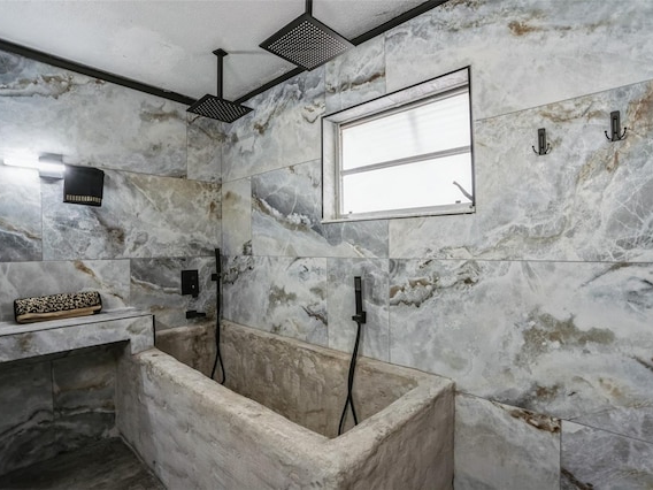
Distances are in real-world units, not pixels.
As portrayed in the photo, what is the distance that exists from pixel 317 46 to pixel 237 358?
2293 mm

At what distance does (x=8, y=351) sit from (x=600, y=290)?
281 centimetres

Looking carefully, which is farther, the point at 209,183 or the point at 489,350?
the point at 209,183

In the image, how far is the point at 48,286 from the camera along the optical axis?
2173 millimetres

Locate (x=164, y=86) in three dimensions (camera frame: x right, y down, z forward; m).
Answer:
(-1.28, -1.26, 2.63)

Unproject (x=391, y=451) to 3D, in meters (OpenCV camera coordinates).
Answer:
(0.23, 0.73, 1.15)

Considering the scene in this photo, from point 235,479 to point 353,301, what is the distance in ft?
3.45

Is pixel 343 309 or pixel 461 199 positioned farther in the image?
pixel 343 309

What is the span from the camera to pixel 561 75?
1.31 m

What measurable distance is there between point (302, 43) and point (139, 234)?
75.1 inches

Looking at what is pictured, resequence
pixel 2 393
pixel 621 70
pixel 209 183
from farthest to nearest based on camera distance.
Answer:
1. pixel 209 183
2. pixel 2 393
3. pixel 621 70

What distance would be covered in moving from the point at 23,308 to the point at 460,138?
269 cm

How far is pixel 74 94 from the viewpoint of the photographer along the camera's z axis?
230cm

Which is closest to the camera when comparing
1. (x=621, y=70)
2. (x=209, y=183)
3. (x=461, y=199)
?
(x=621, y=70)

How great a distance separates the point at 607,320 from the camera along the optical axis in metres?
1.21

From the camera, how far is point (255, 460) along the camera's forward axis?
1185 millimetres

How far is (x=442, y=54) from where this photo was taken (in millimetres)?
1640

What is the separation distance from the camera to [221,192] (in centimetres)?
305

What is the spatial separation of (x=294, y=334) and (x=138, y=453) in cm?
125

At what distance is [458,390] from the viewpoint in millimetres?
1572

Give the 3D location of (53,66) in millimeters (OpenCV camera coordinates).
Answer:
(-1824, -1196, 2224)

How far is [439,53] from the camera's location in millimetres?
1646

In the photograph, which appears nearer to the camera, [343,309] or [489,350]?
[489,350]
